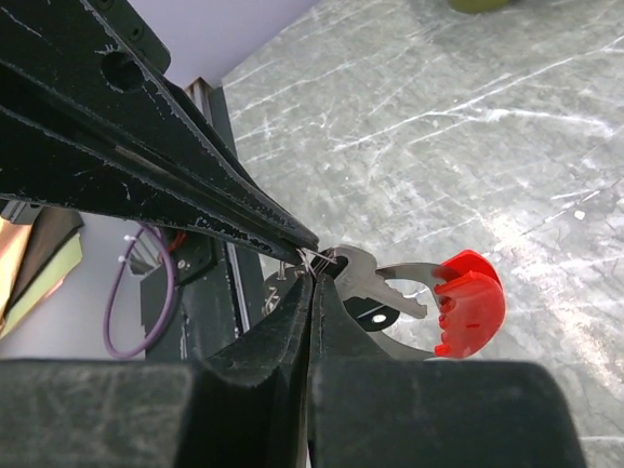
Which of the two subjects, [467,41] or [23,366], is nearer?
[23,366]

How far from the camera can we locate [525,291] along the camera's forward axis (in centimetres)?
28.1

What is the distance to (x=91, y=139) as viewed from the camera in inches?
3.80

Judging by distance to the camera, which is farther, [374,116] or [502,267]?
[374,116]

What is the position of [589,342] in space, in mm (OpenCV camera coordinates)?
(167, 65, 247)

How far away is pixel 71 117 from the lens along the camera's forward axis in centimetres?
9.1

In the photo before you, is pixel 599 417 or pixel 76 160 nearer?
pixel 76 160

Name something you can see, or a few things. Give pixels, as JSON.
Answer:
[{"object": "keyring", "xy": [473, 306]}]

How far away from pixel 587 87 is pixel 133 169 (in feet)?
1.175

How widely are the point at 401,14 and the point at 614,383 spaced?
0.448 m

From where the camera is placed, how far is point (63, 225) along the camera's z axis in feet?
2.353

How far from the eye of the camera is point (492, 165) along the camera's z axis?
1.114 ft

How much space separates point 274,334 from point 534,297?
0.242m

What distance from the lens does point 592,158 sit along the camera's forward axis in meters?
0.297

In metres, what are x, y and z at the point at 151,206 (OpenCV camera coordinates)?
(-0.041, -0.007, 0.109)

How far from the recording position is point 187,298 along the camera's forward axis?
463mm

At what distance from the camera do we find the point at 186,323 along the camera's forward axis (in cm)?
44.4

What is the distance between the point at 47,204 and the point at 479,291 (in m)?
0.147
